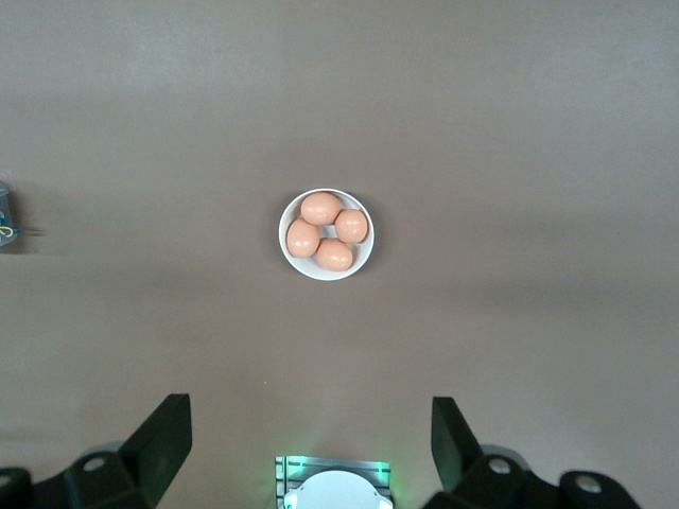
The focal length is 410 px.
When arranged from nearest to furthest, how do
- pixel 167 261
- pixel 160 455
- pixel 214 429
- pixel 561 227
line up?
pixel 160 455 < pixel 561 227 < pixel 167 261 < pixel 214 429

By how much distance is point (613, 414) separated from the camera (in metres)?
0.628

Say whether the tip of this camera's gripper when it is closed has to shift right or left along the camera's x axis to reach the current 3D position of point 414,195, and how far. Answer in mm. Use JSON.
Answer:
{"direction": "right", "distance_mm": 105}

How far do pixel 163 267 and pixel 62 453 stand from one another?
429 millimetres

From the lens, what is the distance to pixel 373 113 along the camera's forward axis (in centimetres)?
51.1

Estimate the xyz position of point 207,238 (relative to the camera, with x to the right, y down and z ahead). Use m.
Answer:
(-0.190, -0.025, 0.577)

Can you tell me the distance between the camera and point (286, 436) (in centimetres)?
68.0

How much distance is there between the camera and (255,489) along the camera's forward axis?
0.722 m

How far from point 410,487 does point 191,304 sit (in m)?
0.479

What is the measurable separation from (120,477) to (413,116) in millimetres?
488

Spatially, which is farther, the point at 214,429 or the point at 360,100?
the point at 214,429

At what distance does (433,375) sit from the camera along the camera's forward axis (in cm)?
62.6

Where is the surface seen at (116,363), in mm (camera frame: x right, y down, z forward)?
(-363, 172, 654)

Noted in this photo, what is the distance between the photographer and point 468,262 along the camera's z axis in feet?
1.854

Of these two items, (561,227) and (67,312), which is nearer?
(561,227)

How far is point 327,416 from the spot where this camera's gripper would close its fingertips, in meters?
0.537

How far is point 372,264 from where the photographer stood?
1.883 feet

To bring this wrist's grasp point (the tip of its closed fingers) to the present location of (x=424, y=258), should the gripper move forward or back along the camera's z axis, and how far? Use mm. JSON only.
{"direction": "forward", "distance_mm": 403}

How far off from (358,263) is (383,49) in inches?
10.33

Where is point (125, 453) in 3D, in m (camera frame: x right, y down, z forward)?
(-0.060, 0.055, 0.113)

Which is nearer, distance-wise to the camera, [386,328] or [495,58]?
[495,58]

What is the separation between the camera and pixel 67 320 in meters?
0.634

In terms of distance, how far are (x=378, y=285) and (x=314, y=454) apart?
12.82 inches

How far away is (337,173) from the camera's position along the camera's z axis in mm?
537

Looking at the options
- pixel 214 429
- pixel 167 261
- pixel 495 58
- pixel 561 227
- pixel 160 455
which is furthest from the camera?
pixel 214 429

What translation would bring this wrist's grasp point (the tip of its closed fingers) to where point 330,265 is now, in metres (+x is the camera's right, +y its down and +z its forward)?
(-0.004, -0.048, 0.362)

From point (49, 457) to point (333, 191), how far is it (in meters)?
0.711
